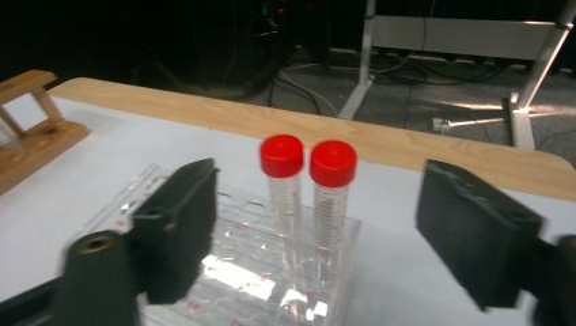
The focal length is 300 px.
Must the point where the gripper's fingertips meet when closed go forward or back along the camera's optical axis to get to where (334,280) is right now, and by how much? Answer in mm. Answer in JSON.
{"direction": "forward", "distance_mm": 30}

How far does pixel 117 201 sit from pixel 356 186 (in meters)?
0.20

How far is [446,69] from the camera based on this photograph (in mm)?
1746

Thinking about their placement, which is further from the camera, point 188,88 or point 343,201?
point 188,88

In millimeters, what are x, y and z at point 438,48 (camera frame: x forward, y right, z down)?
(1398, 718, -545)

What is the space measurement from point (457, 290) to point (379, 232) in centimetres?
6.5

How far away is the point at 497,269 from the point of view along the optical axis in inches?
2.51

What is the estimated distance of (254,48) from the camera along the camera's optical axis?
157.2 centimetres

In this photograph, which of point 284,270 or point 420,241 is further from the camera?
point 420,241

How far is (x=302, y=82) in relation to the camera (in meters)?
1.79

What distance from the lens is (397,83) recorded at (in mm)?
1671

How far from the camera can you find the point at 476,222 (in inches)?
2.73

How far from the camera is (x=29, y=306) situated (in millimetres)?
54

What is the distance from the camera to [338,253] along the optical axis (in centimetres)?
15.2

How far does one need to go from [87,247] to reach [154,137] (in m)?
0.34

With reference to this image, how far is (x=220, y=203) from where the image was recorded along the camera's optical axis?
0.617ft

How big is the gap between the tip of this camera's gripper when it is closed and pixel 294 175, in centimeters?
2.4

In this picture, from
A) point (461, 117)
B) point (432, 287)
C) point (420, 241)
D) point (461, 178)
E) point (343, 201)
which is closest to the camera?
point (461, 178)

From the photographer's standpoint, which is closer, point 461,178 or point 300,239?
point 461,178

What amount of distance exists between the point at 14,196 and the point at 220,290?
30.0 cm

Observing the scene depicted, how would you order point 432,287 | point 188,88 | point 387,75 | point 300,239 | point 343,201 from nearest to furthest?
1. point 343,201
2. point 300,239
3. point 432,287
4. point 188,88
5. point 387,75

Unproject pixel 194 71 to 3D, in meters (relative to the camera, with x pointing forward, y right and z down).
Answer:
(1.575, -0.494, -0.487)

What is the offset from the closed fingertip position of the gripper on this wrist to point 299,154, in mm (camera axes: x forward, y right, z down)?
(20, -3, -10)

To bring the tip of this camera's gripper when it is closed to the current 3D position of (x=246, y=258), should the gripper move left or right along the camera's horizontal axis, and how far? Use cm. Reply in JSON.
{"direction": "left", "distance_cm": 3.1}

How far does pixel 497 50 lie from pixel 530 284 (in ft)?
5.26

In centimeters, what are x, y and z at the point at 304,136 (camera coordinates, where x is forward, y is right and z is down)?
(38.4, 2.3, -3.4)

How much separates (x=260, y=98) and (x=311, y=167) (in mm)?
1606
